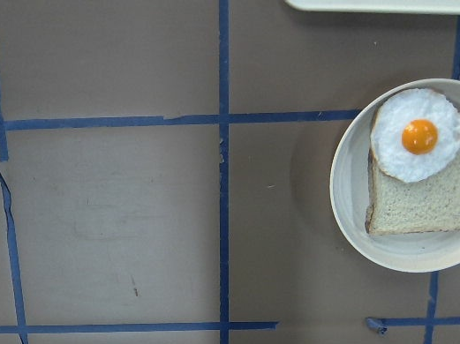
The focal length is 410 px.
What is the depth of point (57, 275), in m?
0.481
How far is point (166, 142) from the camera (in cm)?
44.6
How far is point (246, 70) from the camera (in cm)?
42.9
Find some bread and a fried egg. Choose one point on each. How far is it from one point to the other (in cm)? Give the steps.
Bread: pixel (423, 206), depth ≈ 43.5 cm
Fried egg: pixel (416, 131), depth ≈ 40.6 cm
Gap across the image ≈ 7.8 cm
Depth gap = 43.5 − 40.6 = 2.9 cm
Straight-line distance = √(gap across the image² + depth gap²) = √(7.8² + 2.9²) = 8.3 cm
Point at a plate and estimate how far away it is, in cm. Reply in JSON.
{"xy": [427, 251], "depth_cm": 45.6}
